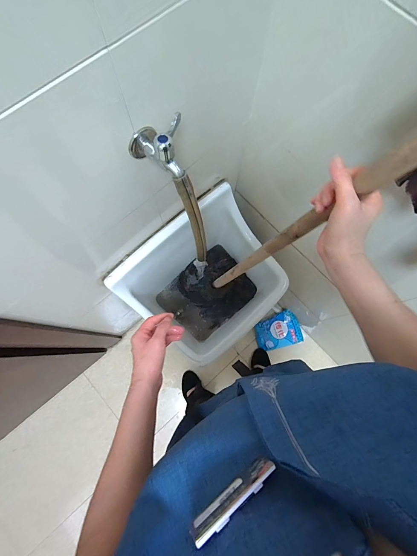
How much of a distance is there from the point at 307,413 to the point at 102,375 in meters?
1.208

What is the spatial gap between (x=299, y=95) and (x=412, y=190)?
0.885 feet

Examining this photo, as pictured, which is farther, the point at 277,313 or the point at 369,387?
the point at 277,313

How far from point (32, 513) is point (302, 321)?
4.462 feet

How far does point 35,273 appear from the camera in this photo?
1.046 m

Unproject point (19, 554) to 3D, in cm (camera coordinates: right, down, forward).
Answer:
(-71.0, 103.8, 104.8)

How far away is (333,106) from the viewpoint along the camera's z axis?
1.596ft

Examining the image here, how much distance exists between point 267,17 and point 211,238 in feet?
2.156

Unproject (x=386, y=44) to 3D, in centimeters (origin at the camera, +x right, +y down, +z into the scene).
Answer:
(23.1, -30.2, 36.2)

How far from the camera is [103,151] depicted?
1.138 metres

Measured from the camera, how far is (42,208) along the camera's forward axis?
3.458ft

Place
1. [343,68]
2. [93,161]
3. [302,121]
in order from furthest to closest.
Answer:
[93,161], [302,121], [343,68]

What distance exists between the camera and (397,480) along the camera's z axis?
0.550 ft

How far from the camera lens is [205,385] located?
48.34 inches

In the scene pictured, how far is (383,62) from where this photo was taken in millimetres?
380

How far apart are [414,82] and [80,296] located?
118.9 cm

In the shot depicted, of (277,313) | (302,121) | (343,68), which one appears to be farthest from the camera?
(277,313)

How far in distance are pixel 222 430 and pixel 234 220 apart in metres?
0.689

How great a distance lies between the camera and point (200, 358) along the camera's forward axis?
772mm

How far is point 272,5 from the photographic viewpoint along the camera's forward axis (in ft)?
1.416

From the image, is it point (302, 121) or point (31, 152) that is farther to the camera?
point (31, 152)

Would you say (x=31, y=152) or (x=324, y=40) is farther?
(x=31, y=152)

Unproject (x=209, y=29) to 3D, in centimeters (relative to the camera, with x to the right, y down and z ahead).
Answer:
(0.1, -46.3, 51.9)
